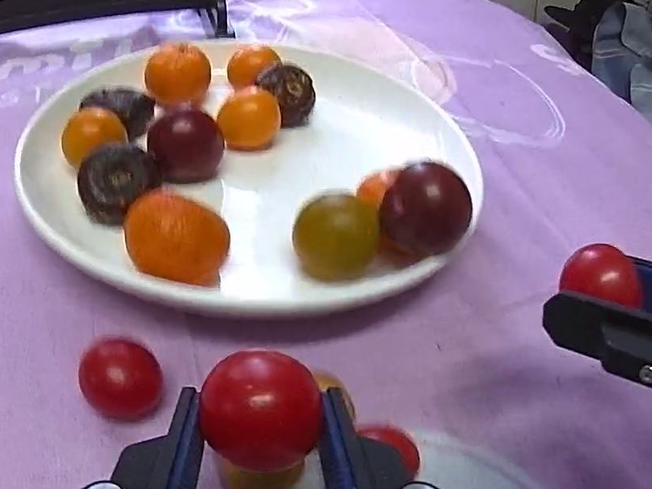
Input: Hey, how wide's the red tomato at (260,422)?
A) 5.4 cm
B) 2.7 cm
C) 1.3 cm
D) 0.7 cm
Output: B
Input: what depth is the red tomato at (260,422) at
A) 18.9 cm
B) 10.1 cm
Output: B
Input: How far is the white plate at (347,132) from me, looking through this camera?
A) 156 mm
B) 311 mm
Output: B
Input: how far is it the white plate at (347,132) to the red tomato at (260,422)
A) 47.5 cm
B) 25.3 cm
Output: B
